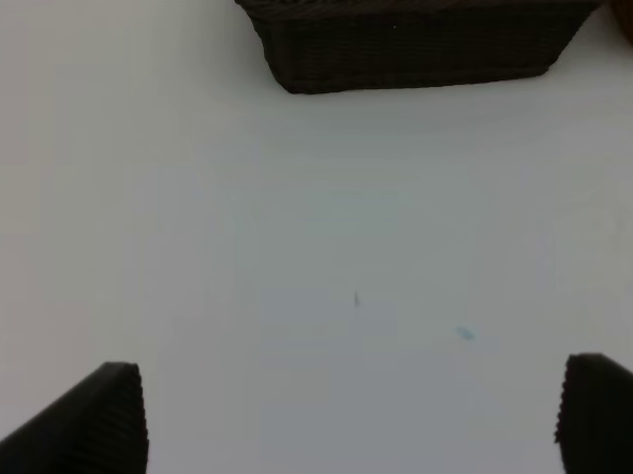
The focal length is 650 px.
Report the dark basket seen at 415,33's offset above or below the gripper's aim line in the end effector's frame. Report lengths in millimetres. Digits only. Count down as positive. -14
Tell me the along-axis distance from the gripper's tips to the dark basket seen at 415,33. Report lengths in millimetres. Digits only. 397
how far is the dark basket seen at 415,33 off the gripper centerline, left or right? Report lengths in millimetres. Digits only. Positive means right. +58
